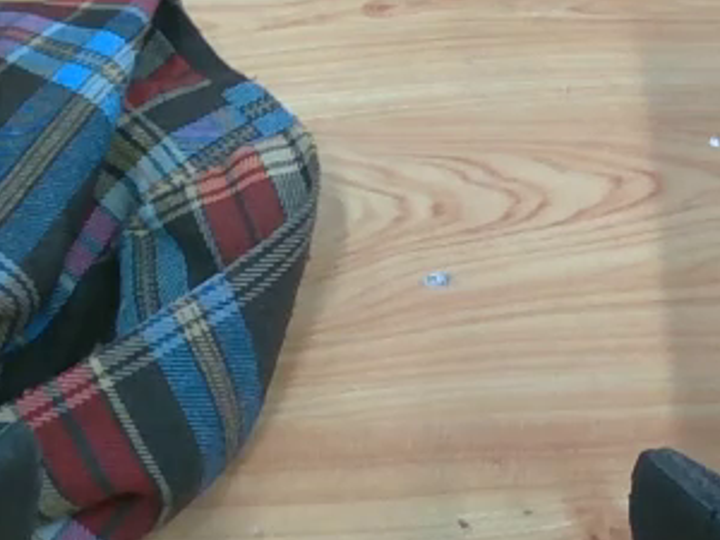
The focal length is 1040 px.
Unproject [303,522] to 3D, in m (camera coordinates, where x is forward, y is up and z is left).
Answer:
(0.223, -0.055, 0.012)

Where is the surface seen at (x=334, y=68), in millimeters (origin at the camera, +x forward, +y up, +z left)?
(295, 56, 7)

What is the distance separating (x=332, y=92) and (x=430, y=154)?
0.115 ft

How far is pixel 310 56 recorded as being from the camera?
0.297 meters

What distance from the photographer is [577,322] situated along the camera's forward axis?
246 mm

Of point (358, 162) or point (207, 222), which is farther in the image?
point (358, 162)

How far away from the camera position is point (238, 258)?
0.230 metres

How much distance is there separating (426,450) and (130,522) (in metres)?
0.066

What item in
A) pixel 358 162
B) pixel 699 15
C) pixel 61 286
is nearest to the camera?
pixel 61 286

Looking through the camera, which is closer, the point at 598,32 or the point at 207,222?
the point at 207,222

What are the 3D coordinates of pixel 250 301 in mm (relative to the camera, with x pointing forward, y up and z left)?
(217, -7, 23)

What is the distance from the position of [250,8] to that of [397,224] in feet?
0.294

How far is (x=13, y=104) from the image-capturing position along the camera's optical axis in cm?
22.4

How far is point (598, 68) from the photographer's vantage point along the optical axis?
288 mm

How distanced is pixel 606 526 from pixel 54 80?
0.154 m

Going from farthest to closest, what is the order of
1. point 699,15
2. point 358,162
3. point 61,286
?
point 699,15
point 358,162
point 61,286

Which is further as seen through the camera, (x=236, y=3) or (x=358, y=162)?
(x=236, y=3)

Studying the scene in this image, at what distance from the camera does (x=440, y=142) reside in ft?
0.911

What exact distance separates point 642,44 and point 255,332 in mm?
145

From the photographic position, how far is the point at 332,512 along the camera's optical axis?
0.734 feet

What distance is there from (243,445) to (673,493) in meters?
0.123

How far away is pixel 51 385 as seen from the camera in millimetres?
202

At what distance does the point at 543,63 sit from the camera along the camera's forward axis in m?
0.290
